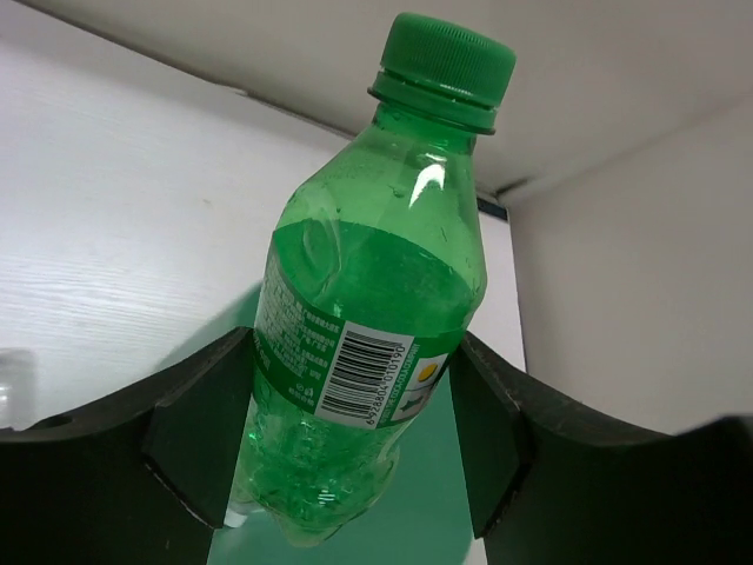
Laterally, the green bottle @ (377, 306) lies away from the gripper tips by 8 millimetres right.
